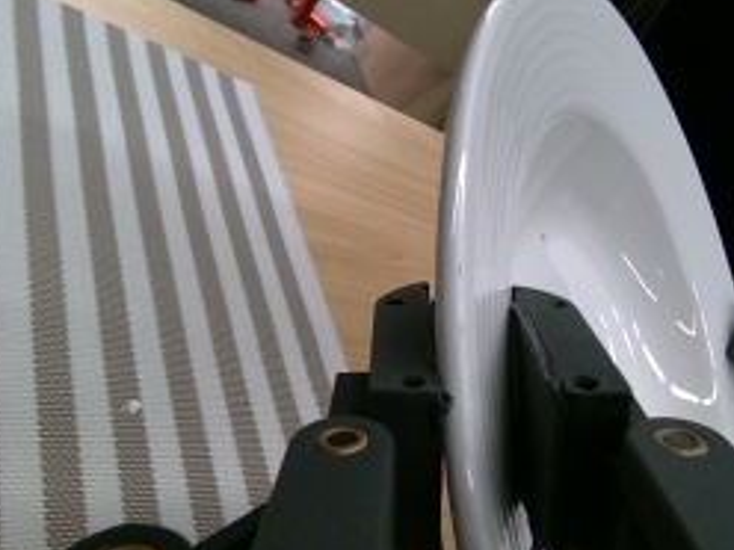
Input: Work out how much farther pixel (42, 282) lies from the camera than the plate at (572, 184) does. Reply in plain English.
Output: 4.9 cm more distance.
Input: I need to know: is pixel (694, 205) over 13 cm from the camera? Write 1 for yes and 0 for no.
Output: 1
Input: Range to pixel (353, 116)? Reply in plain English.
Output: Close to 50.0 cm.
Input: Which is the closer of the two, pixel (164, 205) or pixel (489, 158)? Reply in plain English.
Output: Closer: pixel (489, 158)
